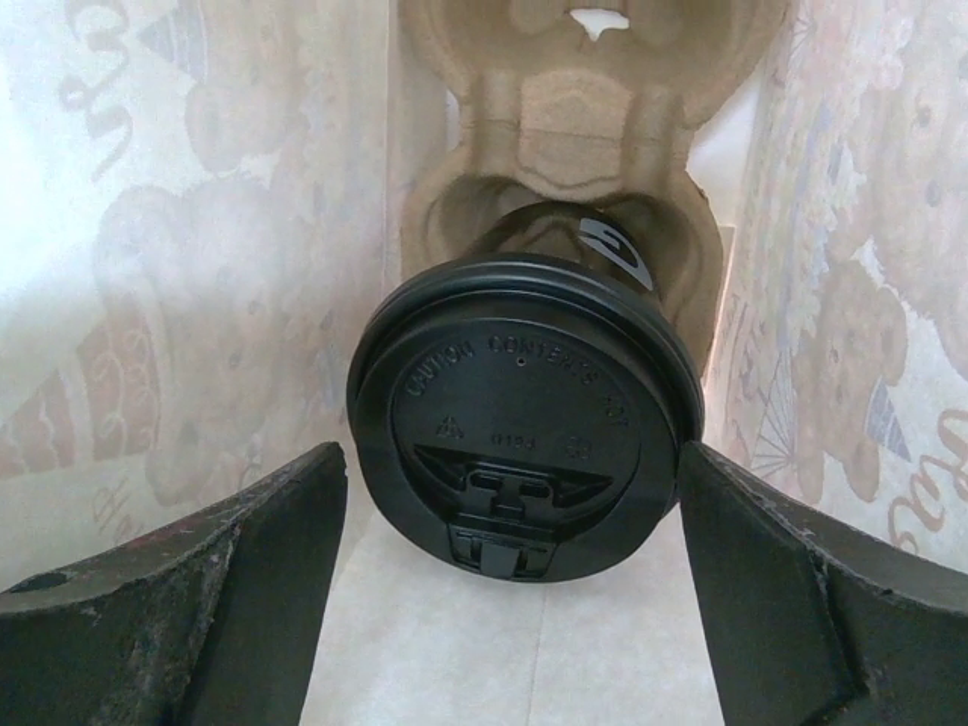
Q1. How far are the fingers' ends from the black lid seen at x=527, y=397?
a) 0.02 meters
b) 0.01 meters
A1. a

